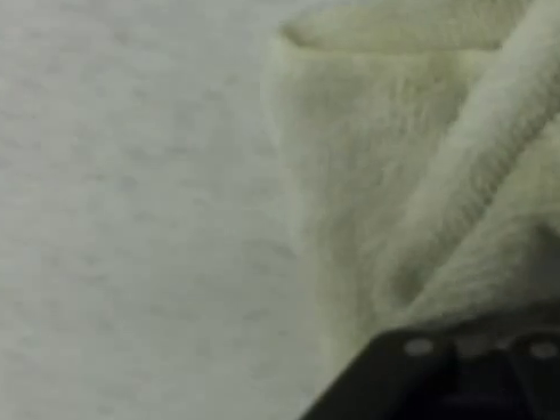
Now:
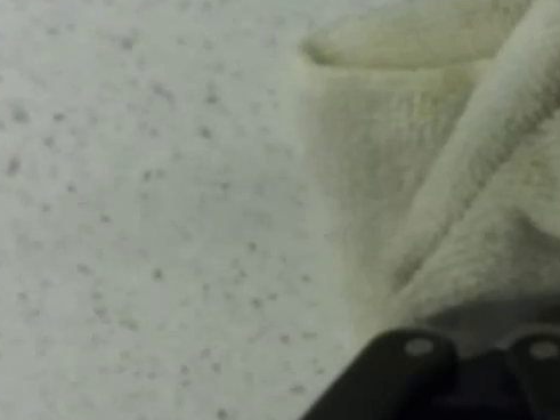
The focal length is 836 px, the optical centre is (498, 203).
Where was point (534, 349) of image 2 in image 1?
on the gripper
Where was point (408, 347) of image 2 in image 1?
on the gripper
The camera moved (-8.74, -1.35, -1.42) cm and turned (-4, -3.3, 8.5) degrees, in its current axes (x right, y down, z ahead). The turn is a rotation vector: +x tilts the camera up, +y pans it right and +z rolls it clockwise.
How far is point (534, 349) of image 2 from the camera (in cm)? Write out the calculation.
In image 1: it moves with the camera, so can't triangulate
Depth by eye ≈ 12.3 cm
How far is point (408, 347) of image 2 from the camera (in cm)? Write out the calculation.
In image 1: it moves with the camera, so can't triangulate
Depth by eye ≈ 12.6 cm
